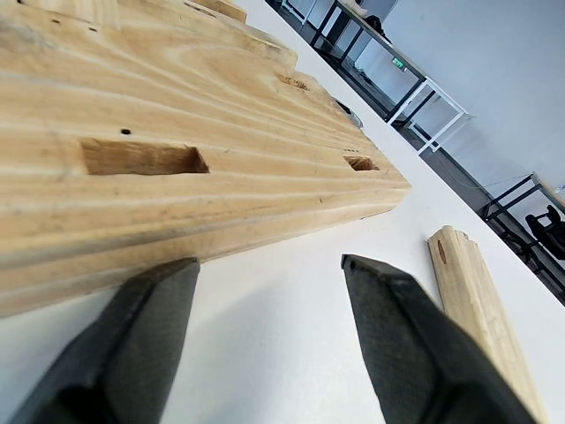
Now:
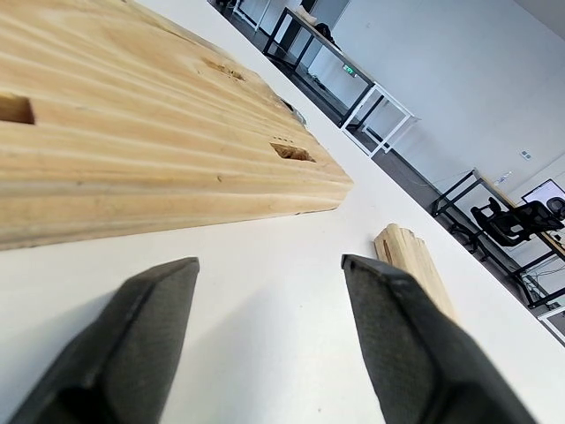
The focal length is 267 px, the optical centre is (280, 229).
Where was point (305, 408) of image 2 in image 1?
hidden
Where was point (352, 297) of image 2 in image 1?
on the gripper
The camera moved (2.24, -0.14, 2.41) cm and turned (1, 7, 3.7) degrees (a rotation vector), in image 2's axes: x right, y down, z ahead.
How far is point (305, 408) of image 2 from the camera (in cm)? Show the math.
Same point in image 1: hidden, so can't triangulate
Depth by eye ≈ 10.0 cm
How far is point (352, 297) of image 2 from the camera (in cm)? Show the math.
Same point in image 1: it moves with the camera, so can't triangulate
Depth by eye ≈ 9.7 cm
